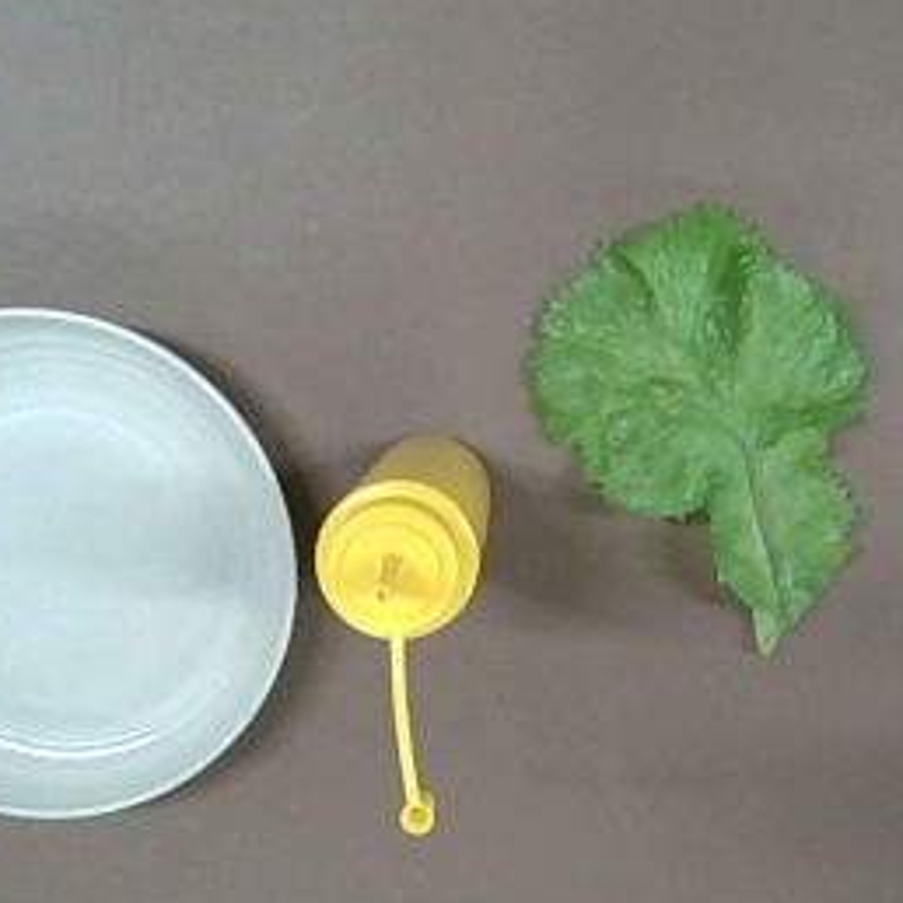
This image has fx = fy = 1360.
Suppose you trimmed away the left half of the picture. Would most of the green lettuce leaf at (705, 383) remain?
yes
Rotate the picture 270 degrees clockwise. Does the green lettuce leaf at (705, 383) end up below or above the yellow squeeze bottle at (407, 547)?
above
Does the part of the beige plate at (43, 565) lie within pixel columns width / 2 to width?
no
